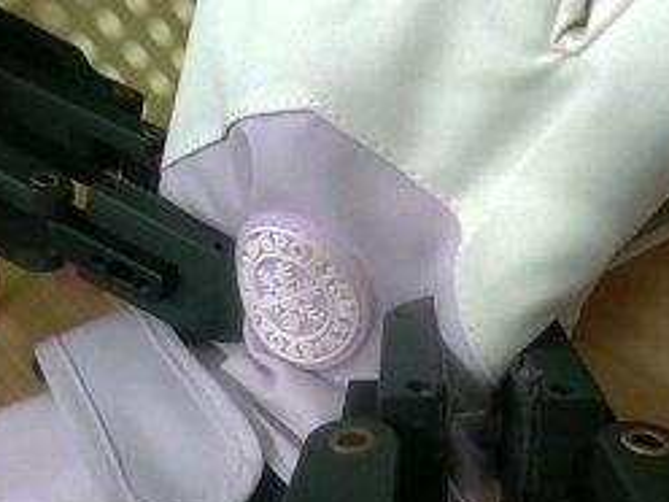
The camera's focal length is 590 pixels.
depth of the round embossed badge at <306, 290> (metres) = 0.09
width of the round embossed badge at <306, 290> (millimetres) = 26
